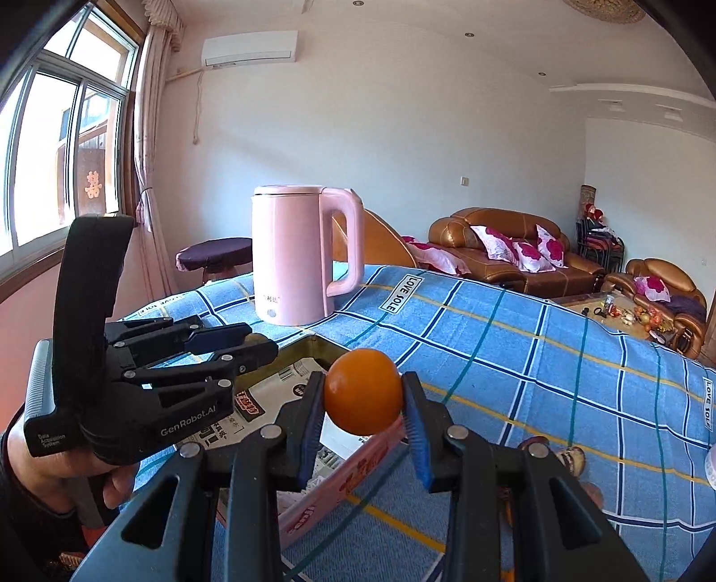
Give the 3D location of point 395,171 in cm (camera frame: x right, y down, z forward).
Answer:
(31.0, -123.8, 226.5)

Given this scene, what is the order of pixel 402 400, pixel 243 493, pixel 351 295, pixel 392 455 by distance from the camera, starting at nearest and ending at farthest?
pixel 243 493
pixel 402 400
pixel 392 455
pixel 351 295

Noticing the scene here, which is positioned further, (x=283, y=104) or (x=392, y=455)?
(x=283, y=104)

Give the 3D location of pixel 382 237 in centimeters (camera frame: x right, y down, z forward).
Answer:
(9.9, -32.3, 122.5)

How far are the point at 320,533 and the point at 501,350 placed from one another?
0.313m

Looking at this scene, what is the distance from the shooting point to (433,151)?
2.268 m

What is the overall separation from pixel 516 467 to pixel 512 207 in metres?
3.403

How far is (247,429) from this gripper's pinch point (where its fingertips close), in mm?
174

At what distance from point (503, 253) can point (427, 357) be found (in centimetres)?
207.5

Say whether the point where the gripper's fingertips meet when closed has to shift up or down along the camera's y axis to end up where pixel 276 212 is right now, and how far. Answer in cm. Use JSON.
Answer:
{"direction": "up", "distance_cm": 17.3}

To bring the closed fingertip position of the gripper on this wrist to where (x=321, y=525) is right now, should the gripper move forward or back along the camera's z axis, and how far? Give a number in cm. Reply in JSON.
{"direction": "forward", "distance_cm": 2.7}

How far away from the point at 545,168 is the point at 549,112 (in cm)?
90.3

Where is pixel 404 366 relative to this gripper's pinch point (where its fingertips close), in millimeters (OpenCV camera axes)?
(53, 37, 207)

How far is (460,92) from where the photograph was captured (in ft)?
6.719

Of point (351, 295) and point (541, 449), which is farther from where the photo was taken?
point (351, 295)

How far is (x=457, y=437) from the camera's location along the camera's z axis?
71 mm

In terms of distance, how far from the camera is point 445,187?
244.6 centimetres

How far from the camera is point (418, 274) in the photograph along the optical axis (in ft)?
1.621

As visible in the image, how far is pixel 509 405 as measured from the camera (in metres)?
0.263

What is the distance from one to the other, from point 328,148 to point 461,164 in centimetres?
134.3

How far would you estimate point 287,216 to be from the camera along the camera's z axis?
0.368m

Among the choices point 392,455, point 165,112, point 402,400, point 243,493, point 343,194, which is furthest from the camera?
point 165,112

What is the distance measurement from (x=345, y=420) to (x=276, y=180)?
7.609ft

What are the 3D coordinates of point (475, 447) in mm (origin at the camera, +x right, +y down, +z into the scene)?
(32, 40, 66)

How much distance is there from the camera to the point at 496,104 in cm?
217.7

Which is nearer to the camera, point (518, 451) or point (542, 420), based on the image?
point (518, 451)

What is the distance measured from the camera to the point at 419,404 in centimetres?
9.1
